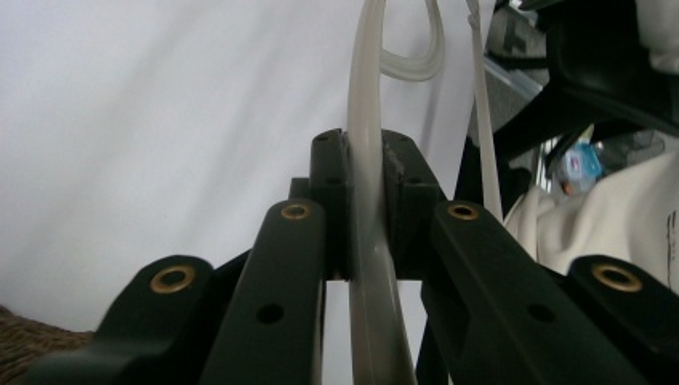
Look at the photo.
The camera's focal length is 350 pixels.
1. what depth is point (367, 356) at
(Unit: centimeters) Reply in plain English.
Roughly 7.5 cm.
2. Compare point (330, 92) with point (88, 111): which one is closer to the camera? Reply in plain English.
It looks like point (88, 111) is nearer.
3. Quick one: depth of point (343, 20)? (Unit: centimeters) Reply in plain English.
Looks like 34.0 cm.
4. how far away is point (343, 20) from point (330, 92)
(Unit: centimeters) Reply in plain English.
Around 8.4 cm, point to point.
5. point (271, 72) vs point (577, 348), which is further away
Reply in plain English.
Point (271, 72), it's more distant.
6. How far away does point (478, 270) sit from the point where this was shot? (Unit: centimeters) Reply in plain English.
Somewhere near 6.3 cm.
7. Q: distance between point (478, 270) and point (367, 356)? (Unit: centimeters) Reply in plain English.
About 3.2 cm, straight-line.
